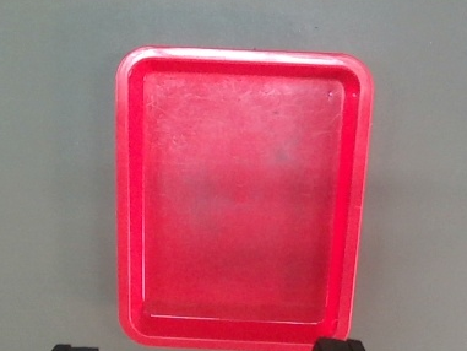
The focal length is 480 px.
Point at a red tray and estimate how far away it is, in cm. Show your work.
Location: (242, 144)
Edge pixels: (234, 349), (245, 51)
Size in pixels = √((245 − 234)² + (349 − 51)²) = 298 px
Real size ≈ 33.0 cm
Depth = focal length × real size ÷ size in pixels = 480 × 33.0 ÷ 298 = 53.2 cm
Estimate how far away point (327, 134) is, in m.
0.519
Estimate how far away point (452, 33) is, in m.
0.495
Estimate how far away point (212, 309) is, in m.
0.568
